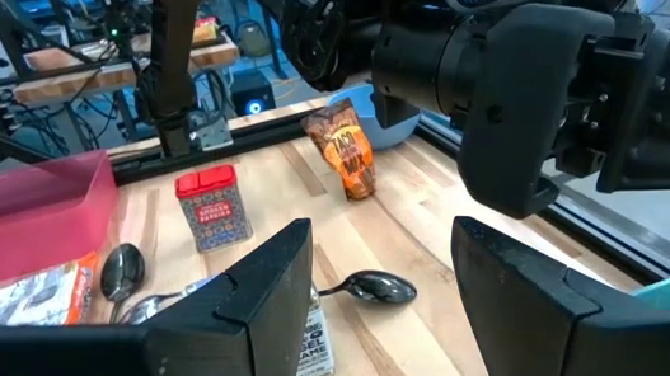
If this photo were rotated a quarter turn clockwise, which part would the small red spice tin at <210, 208> end up in, bottom or top?
Top
If the left and right halves of the photo were swapped, would the part of the small red spice tin at <210, 208> end up in the left half?
No
